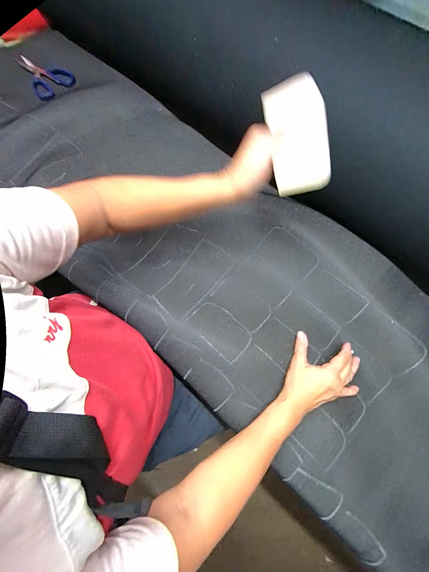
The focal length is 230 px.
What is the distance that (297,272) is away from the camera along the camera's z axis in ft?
1.431

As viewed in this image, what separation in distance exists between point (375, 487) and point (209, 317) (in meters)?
0.359

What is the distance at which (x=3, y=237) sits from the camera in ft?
0.684

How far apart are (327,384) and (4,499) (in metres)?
0.357

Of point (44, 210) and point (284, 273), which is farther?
point (284, 273)

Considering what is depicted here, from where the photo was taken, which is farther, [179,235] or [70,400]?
[179,235]

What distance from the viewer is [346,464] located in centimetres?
35.8

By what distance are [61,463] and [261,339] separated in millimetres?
301

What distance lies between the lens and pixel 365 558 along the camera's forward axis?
33.2 centimetres

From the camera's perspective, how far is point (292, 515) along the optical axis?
3.002 feet

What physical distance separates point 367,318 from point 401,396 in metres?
0.131

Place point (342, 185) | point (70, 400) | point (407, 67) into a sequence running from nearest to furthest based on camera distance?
point (70, 400) < point (407, 67) < point (342, 185)

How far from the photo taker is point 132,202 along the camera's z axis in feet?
1.111

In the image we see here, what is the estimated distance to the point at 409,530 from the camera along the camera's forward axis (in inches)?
13.08

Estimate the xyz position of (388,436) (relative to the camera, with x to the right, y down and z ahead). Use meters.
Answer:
(0.278, 0.241, 0.370)

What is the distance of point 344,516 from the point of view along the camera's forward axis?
13.27 inches

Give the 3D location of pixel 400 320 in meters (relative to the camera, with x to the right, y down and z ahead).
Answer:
(0.306, 0.057, 0.381)

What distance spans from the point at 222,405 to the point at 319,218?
14.82 inches

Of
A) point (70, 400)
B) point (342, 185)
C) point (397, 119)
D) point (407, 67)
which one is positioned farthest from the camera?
point (342, 185)

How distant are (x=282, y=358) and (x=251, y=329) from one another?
7.1 cm

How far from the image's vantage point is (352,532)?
335 mm

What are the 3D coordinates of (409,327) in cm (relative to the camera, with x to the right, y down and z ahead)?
(32.0, 6.8, 38.0)

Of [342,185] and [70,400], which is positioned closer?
[70,400]
